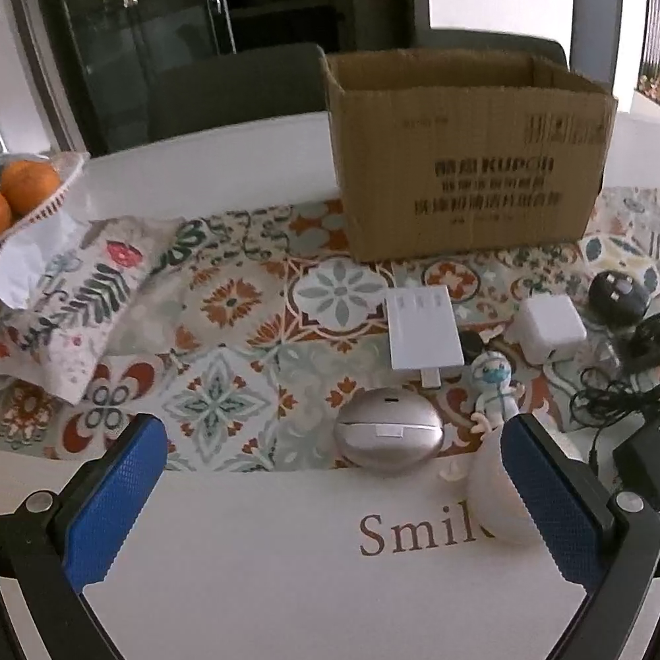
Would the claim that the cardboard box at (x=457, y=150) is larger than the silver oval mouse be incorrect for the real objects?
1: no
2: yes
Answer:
1
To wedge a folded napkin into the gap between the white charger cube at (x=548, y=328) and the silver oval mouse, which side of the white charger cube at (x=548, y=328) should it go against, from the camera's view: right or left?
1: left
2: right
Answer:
1
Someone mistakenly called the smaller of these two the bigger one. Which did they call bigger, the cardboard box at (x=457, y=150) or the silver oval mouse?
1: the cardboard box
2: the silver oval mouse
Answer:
2
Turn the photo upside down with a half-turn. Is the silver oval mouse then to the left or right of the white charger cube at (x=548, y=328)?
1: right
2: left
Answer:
1
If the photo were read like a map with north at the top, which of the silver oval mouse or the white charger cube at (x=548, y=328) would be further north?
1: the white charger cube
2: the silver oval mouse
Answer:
1
